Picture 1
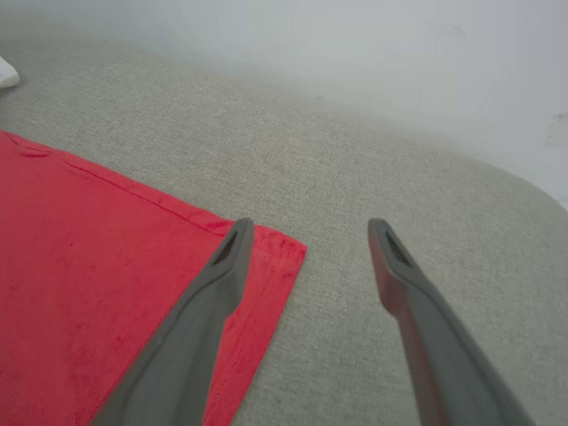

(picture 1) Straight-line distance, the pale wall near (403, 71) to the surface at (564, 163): 29.8 centimetres.
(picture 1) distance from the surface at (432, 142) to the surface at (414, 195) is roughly 25.7 centimetres
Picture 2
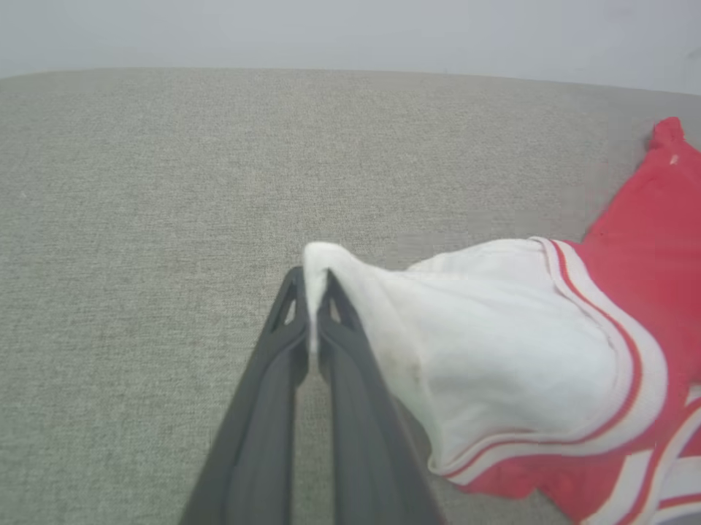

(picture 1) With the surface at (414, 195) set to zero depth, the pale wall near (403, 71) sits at 13.3 centimetres.
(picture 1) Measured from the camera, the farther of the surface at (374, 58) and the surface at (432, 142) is the surface at (432, 142).
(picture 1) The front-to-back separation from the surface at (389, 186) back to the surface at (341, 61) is 15.2 centimetres.
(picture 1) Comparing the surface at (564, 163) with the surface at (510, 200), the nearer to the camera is the surface at (510, 200).
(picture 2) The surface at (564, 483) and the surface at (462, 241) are 12.9 centimetres apart.
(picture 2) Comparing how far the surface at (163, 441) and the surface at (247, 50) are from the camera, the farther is the surface at (247, 50).
